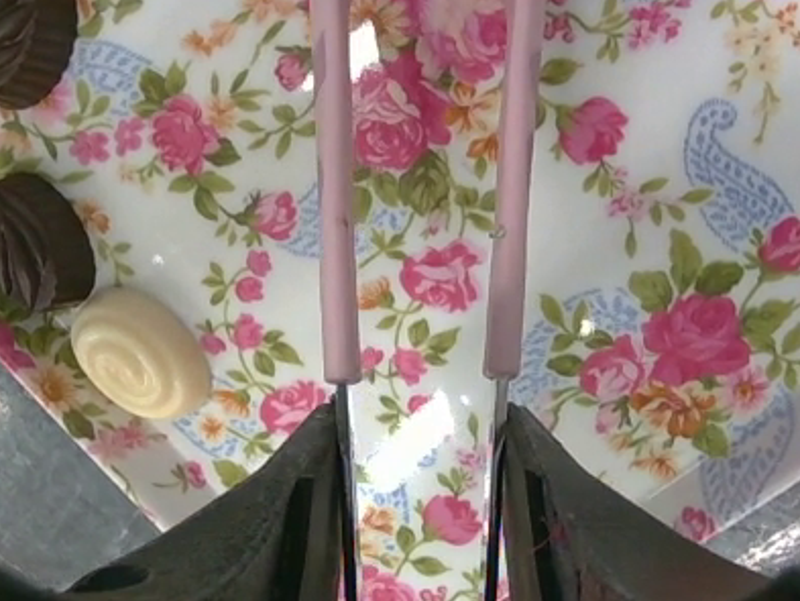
Best lateral move for the gripper to line up with the dark chocolate @ (33, 249): left.
Along the image's vertical axis, the round cream chocolate @ (137, 351) is displaced from the tray @ (788, 210) in this direction: down.
The round cream chocolate @ (137, 351) is placed, relative to the tray @ (788, 210), to the left in this shot.
Vertical direction in the photo, the dark chocolate @ (33, 249) to the round cream chocolate @ (137, 351): down.
